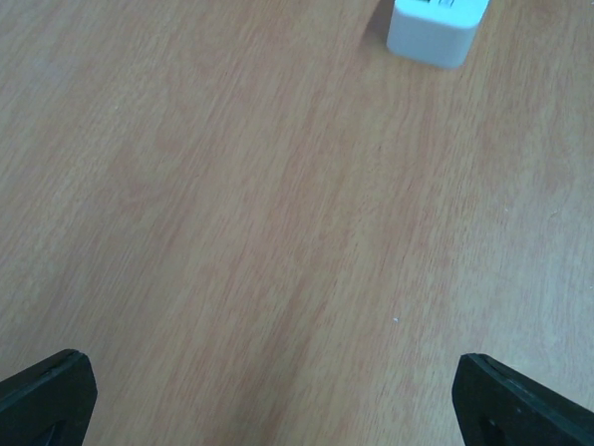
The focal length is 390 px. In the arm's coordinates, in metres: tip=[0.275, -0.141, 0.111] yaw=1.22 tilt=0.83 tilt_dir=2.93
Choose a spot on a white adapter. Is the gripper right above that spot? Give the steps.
White adapter: at (431, 32)
Going straight down, the gripper lands at: (306, 380)
Gap right in the image ≈ 0.076 m
Gap up in the image ≈ 0.188 m
Image right, in the arm's axes = (cos(yaw), sin(yaw)) = (cos(1.22), sin(1.22)) = (0.344, 0.939)
Image up, in the arm's axes = (-sin(yaw), cos(yaw)) = (-0.939, 0.344)
Move = gap right × image right + gap up × image up = 0.076 × (0.344, 0.939) + 0.188 × (-0.939, 0.344) = (-0.150, 0.136) m
New position = tip + move = (0.275, -0.141) + (-0.150, 0.136) = (0.125, -0.005) m
Length of the move = √((-0.150)² + 0.136²) = 0.202 m
Lined up (within 0.02 m)? 0.202 ≥ 0.02, so no
